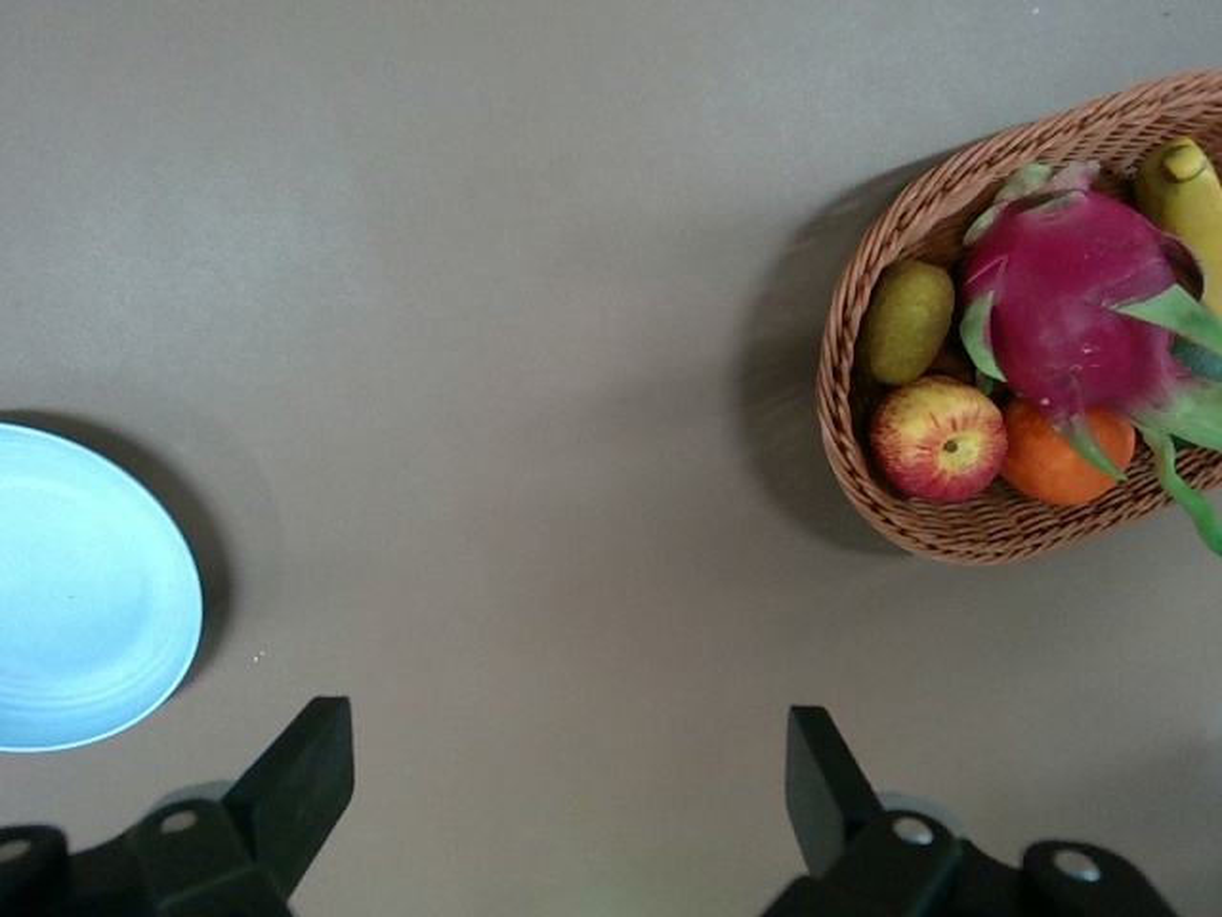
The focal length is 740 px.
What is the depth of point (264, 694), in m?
0.470
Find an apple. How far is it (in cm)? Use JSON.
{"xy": [940, 438], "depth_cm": 40.0}
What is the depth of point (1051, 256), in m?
0.365
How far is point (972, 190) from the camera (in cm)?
39.5
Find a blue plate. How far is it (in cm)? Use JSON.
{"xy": [77, 583], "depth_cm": 42.7}
